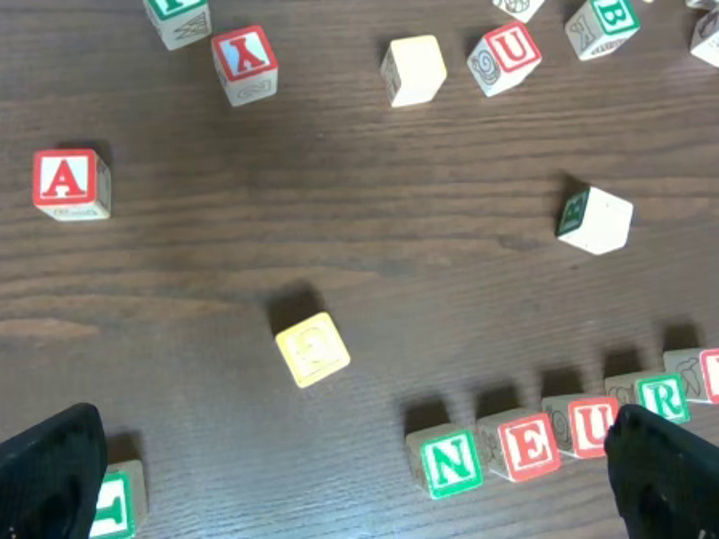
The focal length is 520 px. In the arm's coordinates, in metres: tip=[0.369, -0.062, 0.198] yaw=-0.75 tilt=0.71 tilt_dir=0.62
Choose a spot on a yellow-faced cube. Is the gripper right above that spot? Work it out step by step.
Yellow-faced cube: pixel (313, 352)
Where the gripper would land: (283, 396)
Error right in the image ≈ 0.014 m
Error up in the image ≈ 0.024 m
Image right, in the arm's axes = (cos(yaw), sin(yaw)) = (cos(-0.75), sin(-0.75)) = (0.732, -0.682)
Image up, in the arm's axes = (-sin(yaw), cos(yaw)) = (0.682, 0.732)
Move = error right × image right + error up × image up = 0.014 × (0.732, -0.682) + 0.024 × (0.682, 0.732) = (0.027, 0.008) m
Target = tip + move = (0.369, -0.062) + (0.027, 0.008) = (0.396, -0.054) m
Length of the move = √(0.027² + 0.008²) = 0.028 m
Lined up (within 0.02 m)? 0.028 ≥ 0.02, so no
